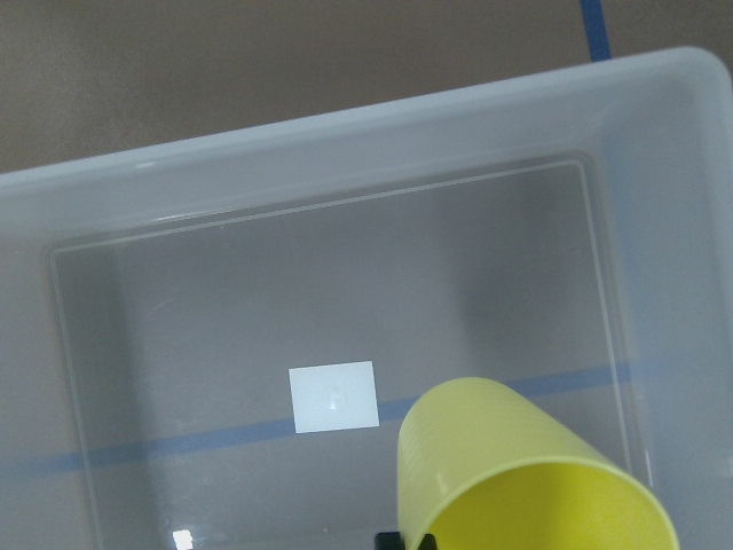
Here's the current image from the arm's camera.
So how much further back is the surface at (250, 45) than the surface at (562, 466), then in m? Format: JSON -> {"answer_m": 0.090}
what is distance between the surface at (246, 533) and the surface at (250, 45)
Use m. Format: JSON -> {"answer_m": 0.265}
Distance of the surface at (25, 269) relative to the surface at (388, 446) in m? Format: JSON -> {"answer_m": 0.224}
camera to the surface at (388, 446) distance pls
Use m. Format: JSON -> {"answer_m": 0.285}
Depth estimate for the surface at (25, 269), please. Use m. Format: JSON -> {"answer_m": 0.297}
